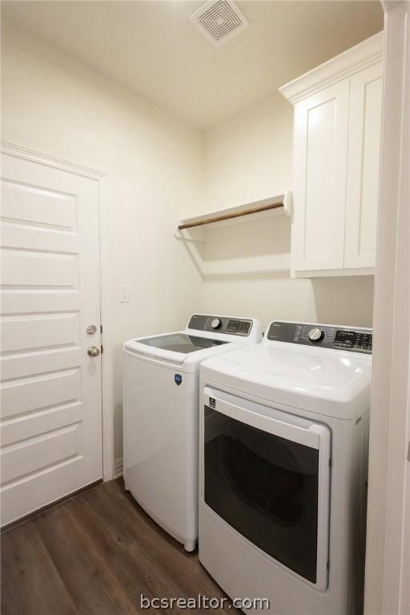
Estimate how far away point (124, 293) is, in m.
2.018
